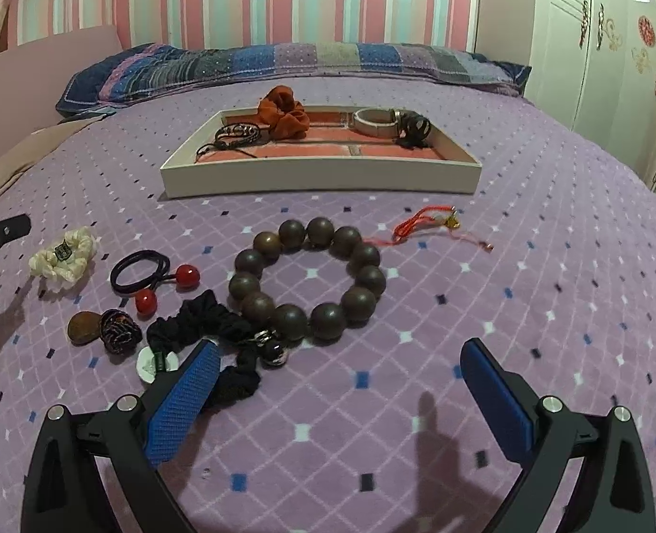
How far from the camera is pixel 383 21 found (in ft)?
4.01

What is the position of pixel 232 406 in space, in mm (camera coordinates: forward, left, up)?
(121, 45, -65)

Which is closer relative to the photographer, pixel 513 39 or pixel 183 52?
pixel 513 39

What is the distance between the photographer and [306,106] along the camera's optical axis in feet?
1.39

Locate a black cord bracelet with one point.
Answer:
(238,135)

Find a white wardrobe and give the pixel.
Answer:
(599, 52)

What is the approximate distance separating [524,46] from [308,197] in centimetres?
145.5

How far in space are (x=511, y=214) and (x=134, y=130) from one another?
755 mm

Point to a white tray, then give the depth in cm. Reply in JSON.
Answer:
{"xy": [318, 176], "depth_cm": 26.2}

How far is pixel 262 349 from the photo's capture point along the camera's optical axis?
13.4 centimetres

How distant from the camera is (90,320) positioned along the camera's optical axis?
14.6 centimetres

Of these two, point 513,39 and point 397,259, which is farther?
point 513,39

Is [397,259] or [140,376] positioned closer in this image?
[140,376]

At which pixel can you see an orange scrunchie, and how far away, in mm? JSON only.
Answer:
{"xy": [285, 114], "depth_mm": 362}

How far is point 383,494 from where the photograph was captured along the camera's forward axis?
0.09 metres

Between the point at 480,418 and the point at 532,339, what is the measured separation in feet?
0.22

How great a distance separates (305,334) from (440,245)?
4.79 inches

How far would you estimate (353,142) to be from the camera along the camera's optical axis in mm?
378

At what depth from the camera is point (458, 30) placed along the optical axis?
1215mm

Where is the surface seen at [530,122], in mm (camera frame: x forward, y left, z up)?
(602, -558, 397)

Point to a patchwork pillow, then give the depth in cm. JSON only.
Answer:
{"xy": [289, 66], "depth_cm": 90.2}

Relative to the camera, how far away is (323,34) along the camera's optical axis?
1287 millimetres

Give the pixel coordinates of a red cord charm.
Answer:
[427,225]
